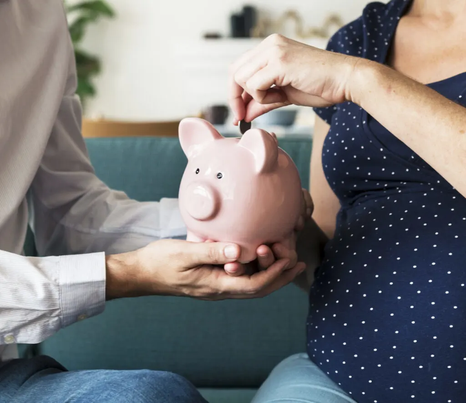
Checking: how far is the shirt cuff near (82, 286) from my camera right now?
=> 91.5 centimetres
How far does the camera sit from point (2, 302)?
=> 89.0 centimetres
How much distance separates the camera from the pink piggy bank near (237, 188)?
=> 89.7 centimetres
